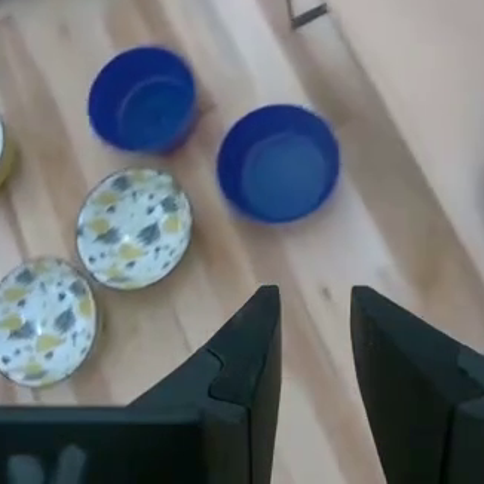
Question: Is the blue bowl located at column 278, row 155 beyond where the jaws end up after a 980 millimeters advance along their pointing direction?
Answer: No

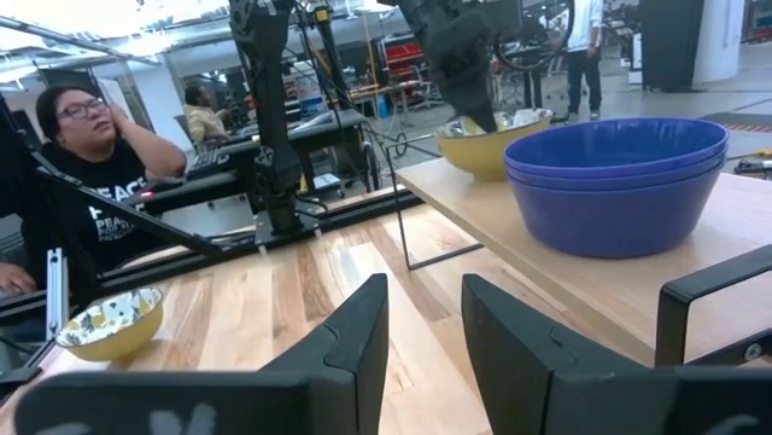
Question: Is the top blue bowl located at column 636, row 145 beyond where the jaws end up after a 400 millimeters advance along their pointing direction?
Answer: No

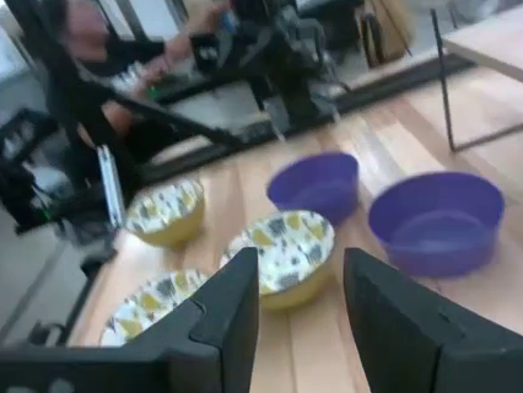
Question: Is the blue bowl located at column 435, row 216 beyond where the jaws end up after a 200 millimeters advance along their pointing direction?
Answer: Yes

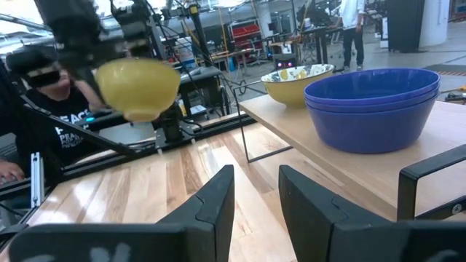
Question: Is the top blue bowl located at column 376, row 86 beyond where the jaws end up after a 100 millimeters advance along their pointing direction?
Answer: Yes

